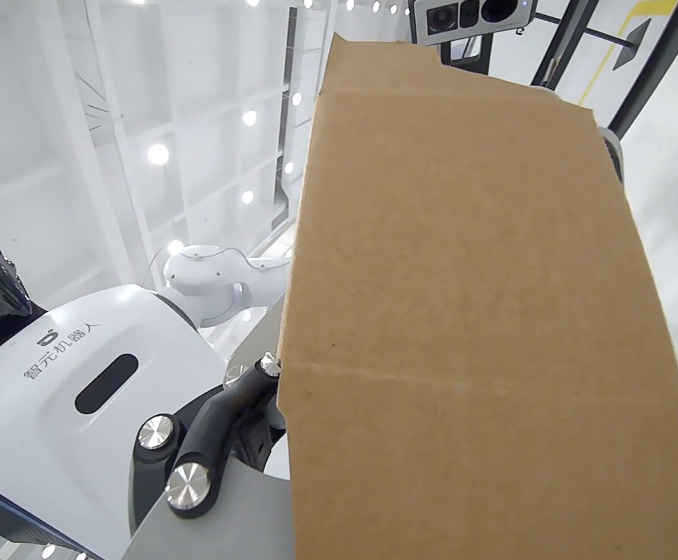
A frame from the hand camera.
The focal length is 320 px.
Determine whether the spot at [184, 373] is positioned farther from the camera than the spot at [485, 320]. yes
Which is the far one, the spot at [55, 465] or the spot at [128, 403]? the spot at [128, 403]
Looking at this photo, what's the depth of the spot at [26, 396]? 0.257m
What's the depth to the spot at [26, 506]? 0.240m
